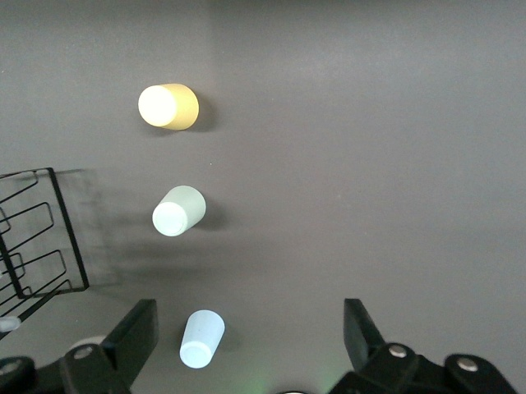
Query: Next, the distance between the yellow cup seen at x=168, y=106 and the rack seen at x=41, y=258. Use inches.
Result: 16.6
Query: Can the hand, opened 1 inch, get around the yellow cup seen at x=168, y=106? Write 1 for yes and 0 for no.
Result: 0
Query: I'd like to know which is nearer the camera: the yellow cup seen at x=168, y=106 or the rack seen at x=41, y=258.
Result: yellow cup
